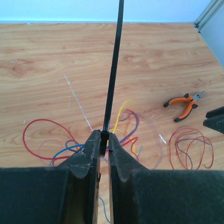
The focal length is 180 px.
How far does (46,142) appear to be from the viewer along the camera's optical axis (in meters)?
0.37

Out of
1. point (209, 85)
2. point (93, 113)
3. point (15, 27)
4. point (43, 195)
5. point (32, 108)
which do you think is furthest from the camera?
point (209, 85)

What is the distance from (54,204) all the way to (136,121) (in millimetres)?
427

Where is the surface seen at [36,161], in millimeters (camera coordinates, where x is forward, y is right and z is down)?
(345, -147, 96)

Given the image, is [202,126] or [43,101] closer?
[43,101]

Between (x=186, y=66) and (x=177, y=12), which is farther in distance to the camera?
(x=177, y=12)

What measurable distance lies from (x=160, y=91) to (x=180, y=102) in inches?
2.50

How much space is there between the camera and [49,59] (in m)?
0.46

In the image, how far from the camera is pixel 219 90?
60.6 cm

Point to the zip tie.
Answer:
[112,70]

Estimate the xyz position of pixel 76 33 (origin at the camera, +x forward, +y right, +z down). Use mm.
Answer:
(532, -104, -230)

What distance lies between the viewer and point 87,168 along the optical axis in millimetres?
77

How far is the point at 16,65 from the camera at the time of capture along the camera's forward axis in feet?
1.40

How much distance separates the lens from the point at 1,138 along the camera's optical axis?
345 mm

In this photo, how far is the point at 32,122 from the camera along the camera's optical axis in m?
0.38

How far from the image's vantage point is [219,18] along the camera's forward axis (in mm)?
724

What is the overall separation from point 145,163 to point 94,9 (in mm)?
476

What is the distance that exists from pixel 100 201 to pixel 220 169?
322 millimetres
